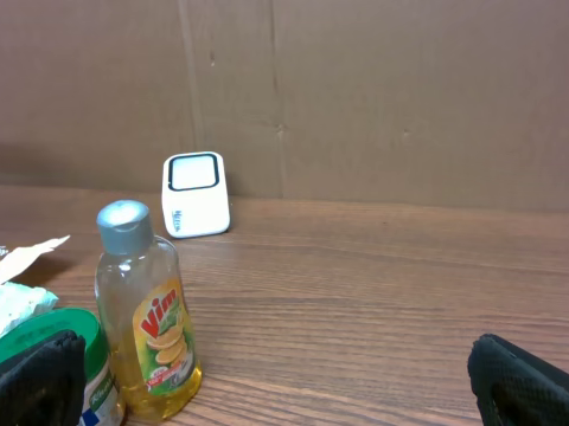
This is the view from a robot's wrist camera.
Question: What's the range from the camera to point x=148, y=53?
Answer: 610mm

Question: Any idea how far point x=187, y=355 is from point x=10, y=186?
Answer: 717mm

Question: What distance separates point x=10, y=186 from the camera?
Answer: 787mm

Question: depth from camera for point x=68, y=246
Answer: 540mm

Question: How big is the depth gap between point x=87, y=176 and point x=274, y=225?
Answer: 190mm

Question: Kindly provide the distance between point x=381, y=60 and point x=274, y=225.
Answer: 274mm

